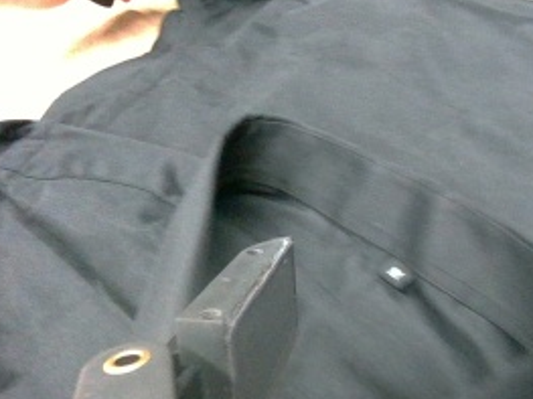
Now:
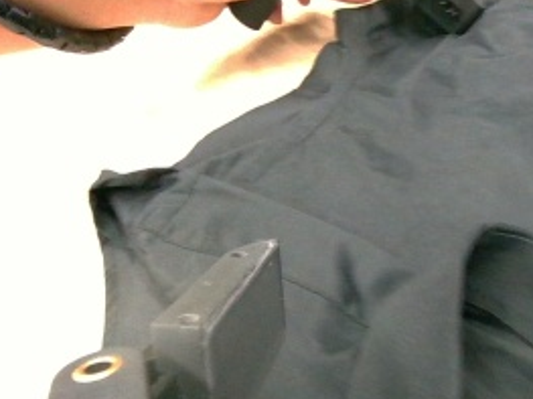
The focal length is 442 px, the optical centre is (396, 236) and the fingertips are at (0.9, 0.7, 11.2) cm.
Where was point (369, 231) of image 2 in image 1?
[193, 147]
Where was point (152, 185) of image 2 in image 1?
[11, 134]
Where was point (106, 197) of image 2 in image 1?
out of view
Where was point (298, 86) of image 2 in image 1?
[150, 49]
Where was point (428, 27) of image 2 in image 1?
out of view
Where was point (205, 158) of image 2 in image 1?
[62, 111]
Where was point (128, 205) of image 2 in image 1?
out of view
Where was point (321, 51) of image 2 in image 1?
[164, 19]
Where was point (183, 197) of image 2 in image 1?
[40, 142]
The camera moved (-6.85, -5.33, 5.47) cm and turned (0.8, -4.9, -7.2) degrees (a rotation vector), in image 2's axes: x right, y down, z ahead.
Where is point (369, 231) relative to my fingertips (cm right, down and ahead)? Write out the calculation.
In image 1: (193, 147)
Lens distortion: small
With the camera's turn undone = (193, 147) rotated by (-0.8, 4.9, 7.2) degrees = (249, 135)
Disparity in x = 249 - 369 = -120 px
Pixels from centre = 249 - 396 = -147 px
Depth = (focal length · move right - pixels from centre · move ahead) / disparity = (442 · (-6.85) - (-147) · 5.47) / (-120) = (-3027.7 - (-804.09)) / (-120) = -2223.61 / (-120) = 18.5 cm
Right of the camera = (x - centre x) · depth / focal length = (369 - 396) · 18.5 / 442 = -1.1 cm
Down from the camera = (y - centre y) · depth / focal length = (231 - 236) · 18.5 / 442 = -0.2 cm
Offset = (right, down, depth) - fingertips = (-1.1, -0.2, 18.5) - (0.9, 0.7, 11.2) = (-2.0, -0.9, 7.3) cm
If I closed now, would that point be between the fingertips? no
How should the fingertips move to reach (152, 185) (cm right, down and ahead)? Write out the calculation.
In image 1: (11, 134)
Lens distortion: small
With the camera's turn undone = (11, 134) rotated by (-0.8, 4.9, 7.2) degrees = (88, 105)
Disparity in y = 105 - 185 = -80 px
Pixels from centre = 105 - 236 = -131 px
Depth = (focal length · move down - pixels from centre · move ahead) / disparity = (442 · (-5.33) - (-131) · 5.47) / (-80) = (-2355.86 - (-716.57)) / (-80) = -1639.29 / (-80) = 20.5 cm
Right of the camera = (x - centre x) · depth / focal length = (152 - 396) · 20.5 / 442 = -11.3 cm
Down from the camera = (y - centre y) · depth / focal length = (185 - 236) · 20.5 / 442 = -2.4 cm
Offset = (right, down, depth) - fingertips = (-11.3, -2.4, 20.5) - (0.9, 0.7, 11.2) = (-12.2, -3.1, 9.3) cm
If I closed now, would that point be between the fingertips? no
